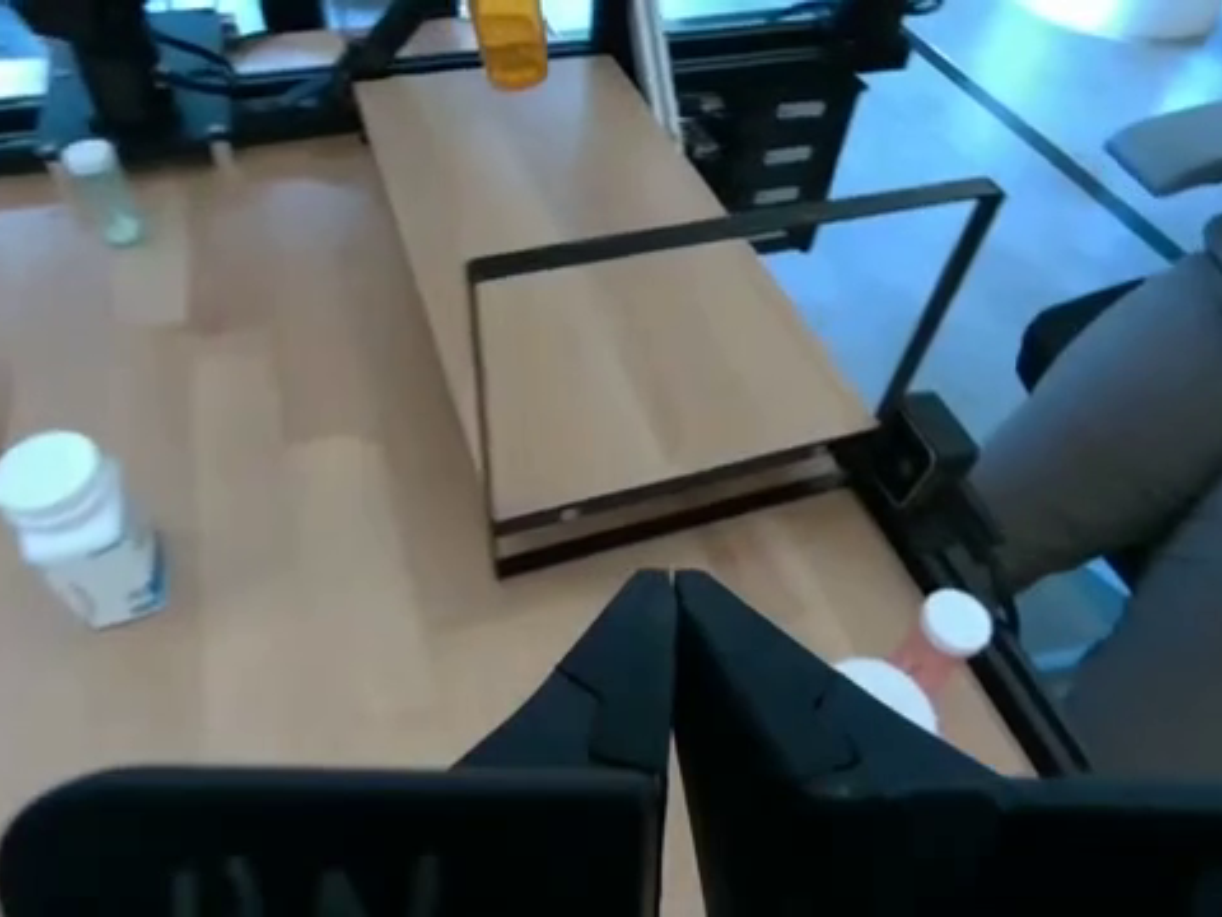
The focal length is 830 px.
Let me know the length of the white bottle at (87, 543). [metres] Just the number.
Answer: 0.090
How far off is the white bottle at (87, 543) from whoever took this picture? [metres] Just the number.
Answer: 0.326
